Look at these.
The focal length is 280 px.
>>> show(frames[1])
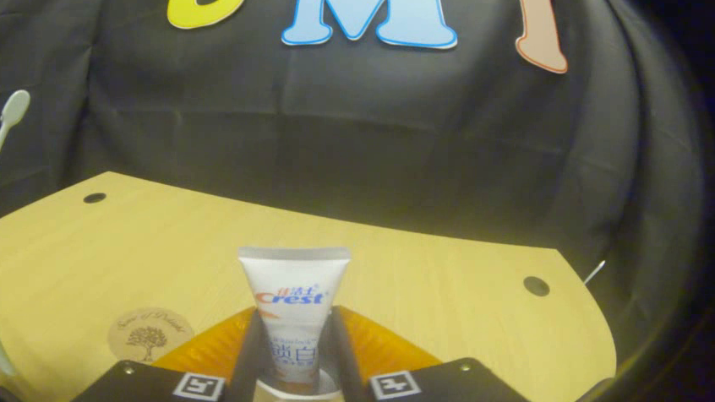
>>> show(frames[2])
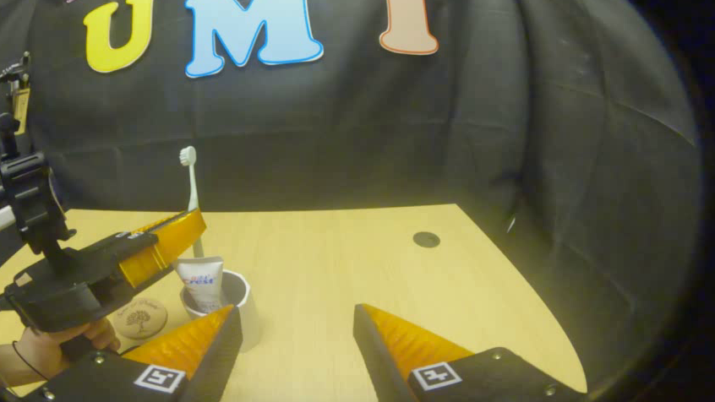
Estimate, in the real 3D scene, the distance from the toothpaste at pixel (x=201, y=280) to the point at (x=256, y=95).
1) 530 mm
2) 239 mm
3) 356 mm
1
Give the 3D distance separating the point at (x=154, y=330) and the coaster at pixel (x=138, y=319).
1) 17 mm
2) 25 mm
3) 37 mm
3
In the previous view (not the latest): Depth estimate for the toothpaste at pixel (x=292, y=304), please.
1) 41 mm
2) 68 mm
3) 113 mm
3
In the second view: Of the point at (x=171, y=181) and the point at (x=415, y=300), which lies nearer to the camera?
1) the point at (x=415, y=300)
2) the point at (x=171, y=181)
1
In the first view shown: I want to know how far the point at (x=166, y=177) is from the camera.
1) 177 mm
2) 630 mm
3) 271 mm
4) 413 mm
2
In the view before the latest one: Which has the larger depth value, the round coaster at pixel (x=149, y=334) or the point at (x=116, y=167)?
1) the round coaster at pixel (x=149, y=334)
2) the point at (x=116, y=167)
2
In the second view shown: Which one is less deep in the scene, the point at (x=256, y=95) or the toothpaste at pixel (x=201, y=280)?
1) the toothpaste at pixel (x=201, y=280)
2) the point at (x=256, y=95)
1
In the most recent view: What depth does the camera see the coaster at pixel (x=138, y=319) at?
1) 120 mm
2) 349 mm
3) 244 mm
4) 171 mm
3
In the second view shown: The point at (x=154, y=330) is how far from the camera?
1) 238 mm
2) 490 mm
1
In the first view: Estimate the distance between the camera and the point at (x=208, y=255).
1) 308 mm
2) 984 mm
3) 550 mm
1
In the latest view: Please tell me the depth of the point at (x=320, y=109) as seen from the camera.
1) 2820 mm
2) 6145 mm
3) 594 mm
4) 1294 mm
3
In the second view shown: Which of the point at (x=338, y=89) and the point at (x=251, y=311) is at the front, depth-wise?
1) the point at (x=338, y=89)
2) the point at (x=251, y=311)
2
